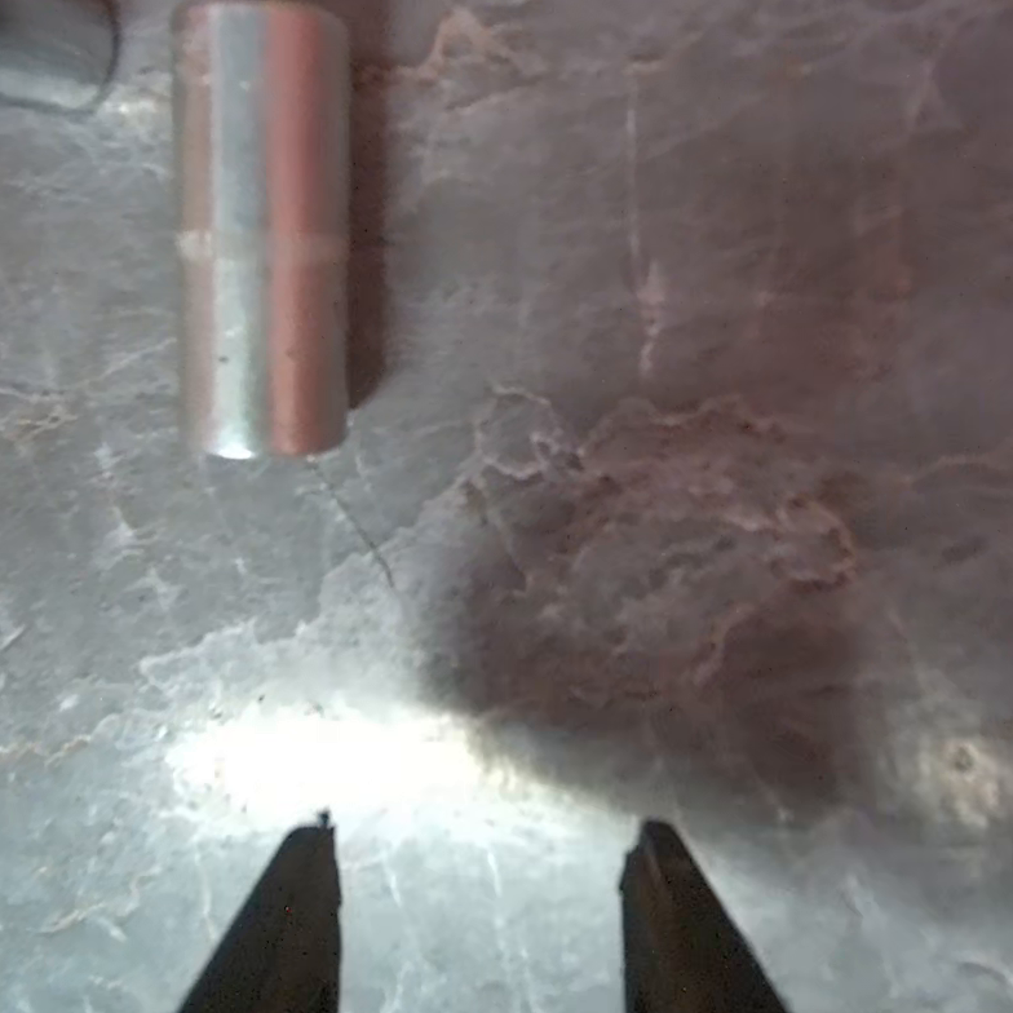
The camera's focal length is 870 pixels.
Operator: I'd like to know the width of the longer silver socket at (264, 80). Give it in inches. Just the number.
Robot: 0.7
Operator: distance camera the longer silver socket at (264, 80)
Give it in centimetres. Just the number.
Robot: 9.2
